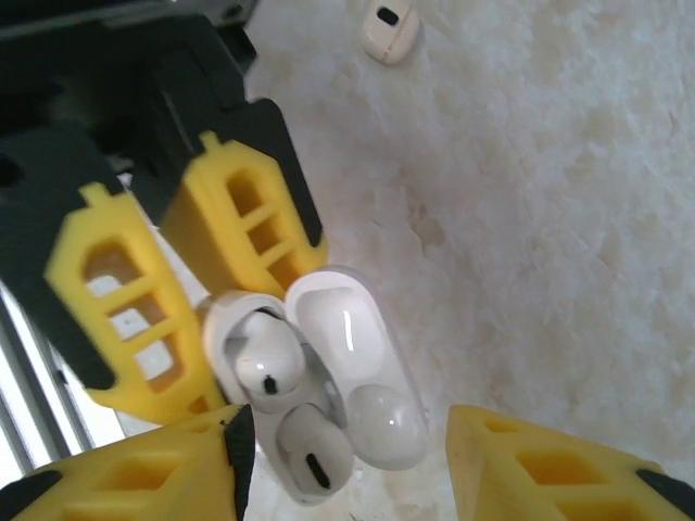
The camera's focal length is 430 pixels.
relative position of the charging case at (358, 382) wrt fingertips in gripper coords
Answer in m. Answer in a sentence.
The fingertips will meet the charging case at (358, 382) after a gripper-frame move of 0.002 m to the right, 0.002 m up and 0.011 m forward.

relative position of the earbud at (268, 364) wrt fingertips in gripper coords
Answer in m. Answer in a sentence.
The fingertips will meet the earbud at (268, 364) after a gripper-frame move of 0.017 m to the left, 0.016 m up and 0.002 m forward.

